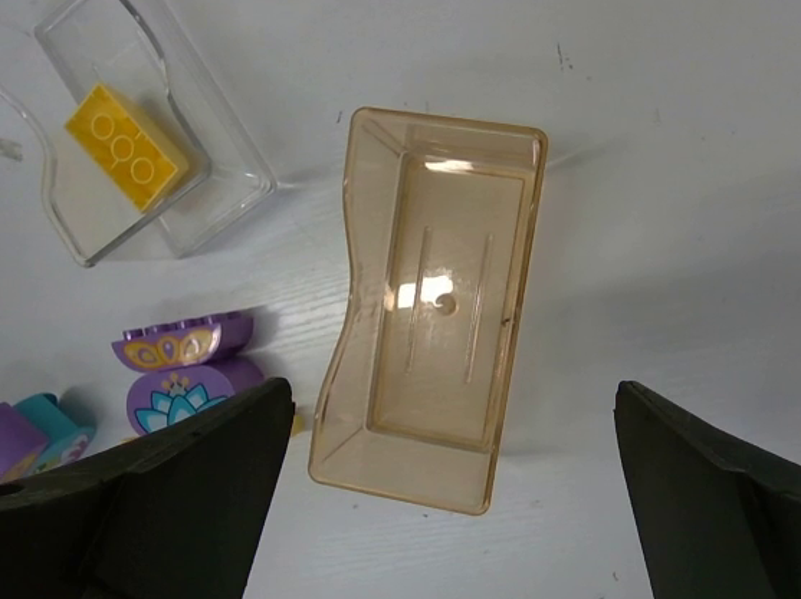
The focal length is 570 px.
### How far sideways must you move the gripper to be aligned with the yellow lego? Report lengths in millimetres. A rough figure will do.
Left: 179mm

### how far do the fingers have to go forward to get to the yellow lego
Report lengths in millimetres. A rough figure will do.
174mm

